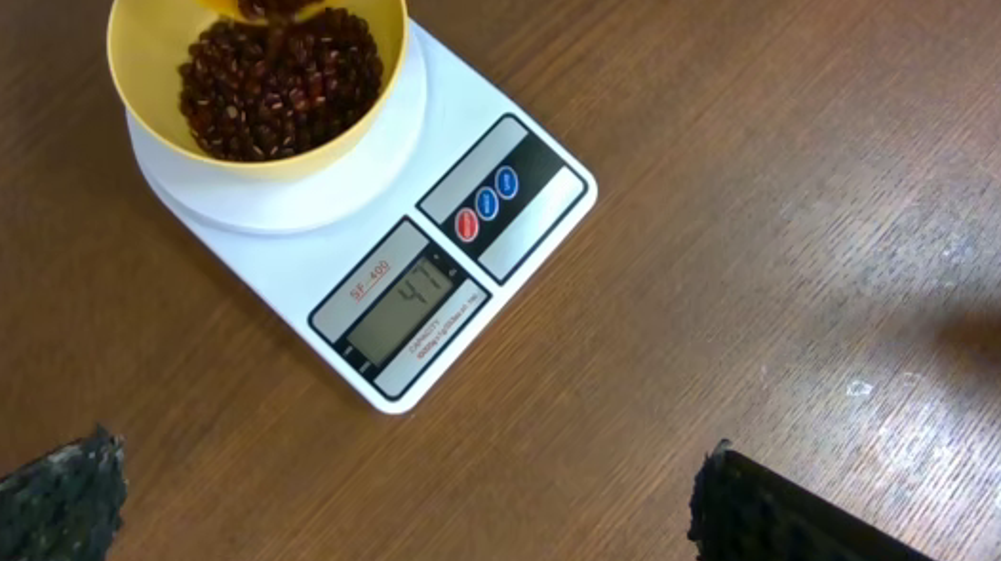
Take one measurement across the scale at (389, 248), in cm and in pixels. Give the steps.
True span ≈ 15.1 cm
Edge pixels: (248, 284), (461, 61)
Apparent span = √((461 - 248)² + (284 - 61)²) = 308 px
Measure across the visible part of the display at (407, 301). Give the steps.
True span ≈ 5.2 cm
Edge pixels: (361, 353), (437, 270)
Apparent span = √((437 - 361)² + (353 - 270)²) = 113 px
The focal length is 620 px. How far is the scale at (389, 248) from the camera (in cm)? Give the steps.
Distance from the camera = focal length · true span / apparent span = 620 · 15.1 / 308 = 30.4 cm
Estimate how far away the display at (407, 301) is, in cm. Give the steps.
Distance from the camera = focal length · true span / apparent span = 620 · 5.2 / 113 = 28.5 cm
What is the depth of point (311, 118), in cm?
27.5
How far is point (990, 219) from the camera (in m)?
0.315
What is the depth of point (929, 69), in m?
0.336
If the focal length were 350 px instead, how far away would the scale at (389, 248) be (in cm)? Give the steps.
Distance from the camera = focal length · true span / apparent span = 350 · 15.1 / 308 = 17.2 cm
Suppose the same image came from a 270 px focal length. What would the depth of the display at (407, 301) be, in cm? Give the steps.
Distance from the camera = focal length · true span / apparent span = 270 · 5.2 / 113 = 12.4 cm
